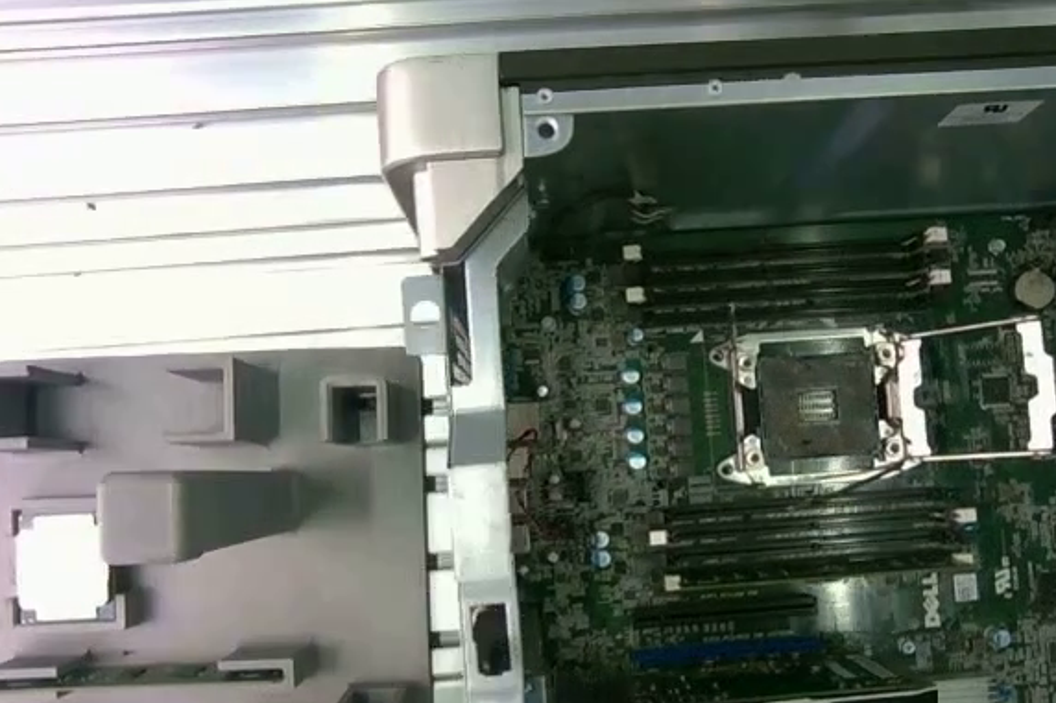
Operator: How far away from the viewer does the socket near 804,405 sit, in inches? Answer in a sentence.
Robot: The estimated depth of the socket near 804,405 from the camera is 14.1 inches.
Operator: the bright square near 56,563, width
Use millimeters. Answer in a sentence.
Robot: For the bright square near 56,563, the width is 44 millimeters.
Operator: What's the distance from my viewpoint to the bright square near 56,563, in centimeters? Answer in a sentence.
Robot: The distance from the camera to the bright square near 56,563 is 34.9 centimeters.
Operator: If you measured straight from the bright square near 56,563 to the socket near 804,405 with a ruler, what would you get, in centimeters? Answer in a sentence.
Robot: As the crow flies, the bright square near 56,563 to the socket near 804,405 is 37.1 centimeters.
